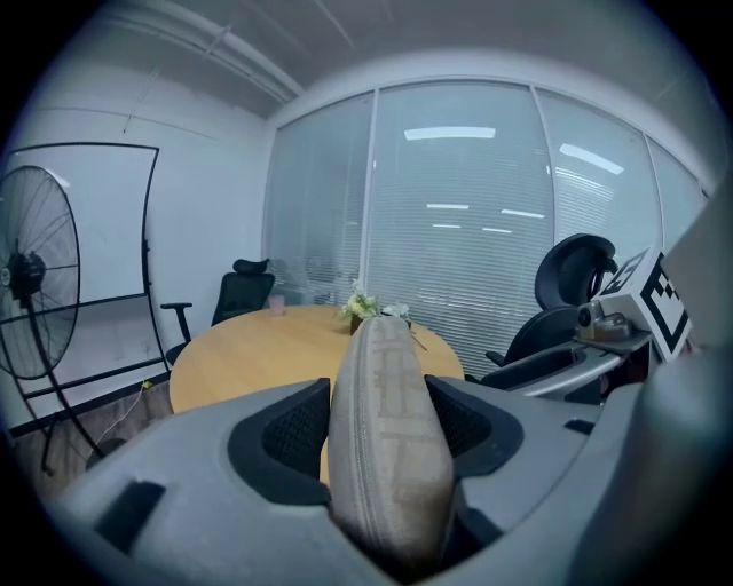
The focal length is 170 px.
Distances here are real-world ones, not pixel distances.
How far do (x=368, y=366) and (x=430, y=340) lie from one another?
2.203 ft

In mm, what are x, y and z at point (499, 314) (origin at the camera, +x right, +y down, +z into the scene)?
(678, 109, 791)

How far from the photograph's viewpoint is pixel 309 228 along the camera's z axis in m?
1.202

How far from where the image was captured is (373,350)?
9.3 cm

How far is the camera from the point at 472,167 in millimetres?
729

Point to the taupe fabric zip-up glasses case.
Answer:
[384, 435]

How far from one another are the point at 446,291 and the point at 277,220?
4.691 feet

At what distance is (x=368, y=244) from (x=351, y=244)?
12.6 centimetres

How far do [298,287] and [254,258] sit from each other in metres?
0.591

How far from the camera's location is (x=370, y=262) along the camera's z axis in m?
1.045

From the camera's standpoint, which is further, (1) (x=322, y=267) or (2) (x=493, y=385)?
(1) (x=322, y=267)

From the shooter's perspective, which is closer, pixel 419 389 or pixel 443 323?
pixel 419 389

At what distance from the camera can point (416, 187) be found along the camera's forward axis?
867 mm

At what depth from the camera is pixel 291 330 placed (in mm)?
660

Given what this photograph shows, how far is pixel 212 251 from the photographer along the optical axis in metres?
1.113

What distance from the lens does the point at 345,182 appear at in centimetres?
103.4

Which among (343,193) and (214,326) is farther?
(343,193)

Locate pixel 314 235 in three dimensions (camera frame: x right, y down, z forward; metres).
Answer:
(-0.418, -0.428, 1.195)
